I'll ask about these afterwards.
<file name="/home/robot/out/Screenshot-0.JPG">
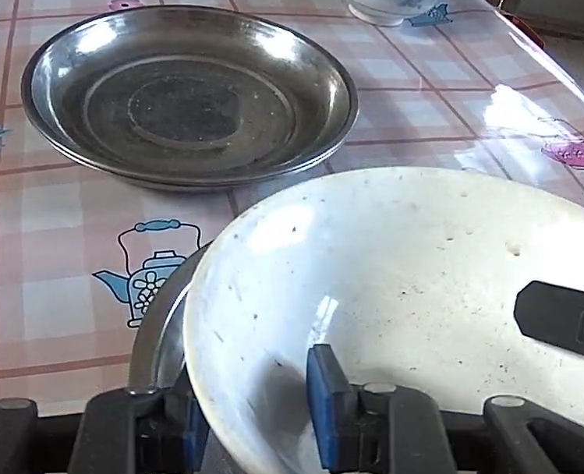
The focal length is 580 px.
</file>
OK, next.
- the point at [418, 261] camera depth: 19.3 centimeters
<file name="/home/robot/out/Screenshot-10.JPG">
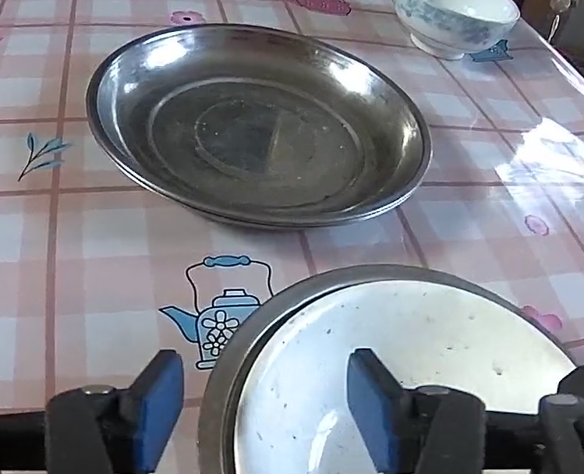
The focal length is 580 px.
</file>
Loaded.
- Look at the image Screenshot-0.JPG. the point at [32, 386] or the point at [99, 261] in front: the point at [32, 386]
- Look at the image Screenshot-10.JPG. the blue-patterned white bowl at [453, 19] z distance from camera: 46.4 centimeters
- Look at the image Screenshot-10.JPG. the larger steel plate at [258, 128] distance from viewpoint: 37.3 centimeters
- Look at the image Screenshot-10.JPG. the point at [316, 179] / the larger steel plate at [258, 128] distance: 5.7 centimeters
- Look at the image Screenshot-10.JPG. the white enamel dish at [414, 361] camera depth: 23.2 centimeters
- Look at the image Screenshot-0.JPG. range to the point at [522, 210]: 18.8 centimeters
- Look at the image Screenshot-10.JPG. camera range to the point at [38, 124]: 33.9 centimeters
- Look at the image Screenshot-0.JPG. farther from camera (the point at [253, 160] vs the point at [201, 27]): the point at [201, 27]
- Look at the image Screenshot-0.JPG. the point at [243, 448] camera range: 10.8 centimeters
